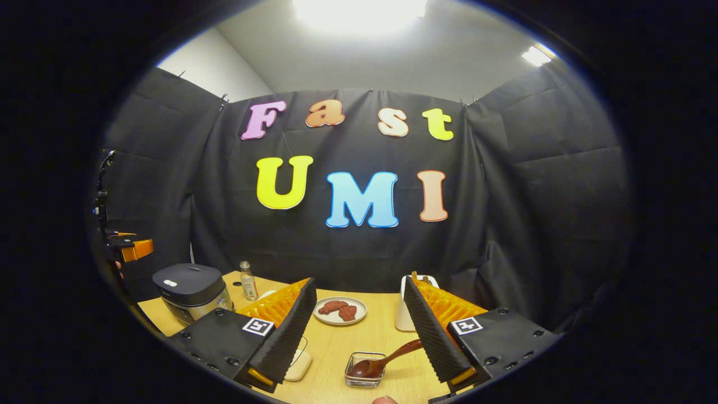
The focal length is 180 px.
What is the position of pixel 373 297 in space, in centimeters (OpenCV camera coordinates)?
(5.8, 46.5, 72.0)

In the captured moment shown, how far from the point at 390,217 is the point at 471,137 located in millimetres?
895

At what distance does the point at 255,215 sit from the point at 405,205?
0.841m

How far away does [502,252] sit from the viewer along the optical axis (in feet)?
2.385

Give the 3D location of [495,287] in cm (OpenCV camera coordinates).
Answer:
(69.2, 47.8, 64.7)

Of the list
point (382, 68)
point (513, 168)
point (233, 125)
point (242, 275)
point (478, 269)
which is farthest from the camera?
point (382, 68)

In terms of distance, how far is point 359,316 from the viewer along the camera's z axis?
1.778 ft

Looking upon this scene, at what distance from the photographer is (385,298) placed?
0.706m

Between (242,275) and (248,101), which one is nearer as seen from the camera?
(242,275)

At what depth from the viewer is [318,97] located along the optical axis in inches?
41.33

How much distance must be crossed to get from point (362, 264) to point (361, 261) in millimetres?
16

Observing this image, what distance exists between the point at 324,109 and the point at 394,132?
1.620ft

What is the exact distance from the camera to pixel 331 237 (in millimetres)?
937

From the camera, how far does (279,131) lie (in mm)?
983

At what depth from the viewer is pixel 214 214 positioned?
862mm

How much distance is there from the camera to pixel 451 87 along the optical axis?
51.46 inches

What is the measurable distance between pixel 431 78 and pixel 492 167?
4.296 feet

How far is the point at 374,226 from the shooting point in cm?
94.9

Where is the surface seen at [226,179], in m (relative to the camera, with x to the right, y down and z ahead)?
(-0.841, -0.187, 0.904)

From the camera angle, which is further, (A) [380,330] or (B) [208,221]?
(B) [208,221]

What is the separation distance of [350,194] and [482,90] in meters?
1.882

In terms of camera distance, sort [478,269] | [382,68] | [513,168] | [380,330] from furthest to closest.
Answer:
[382,68]
[478,269]
[513,168]
[380,330]

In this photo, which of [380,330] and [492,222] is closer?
[380,330]
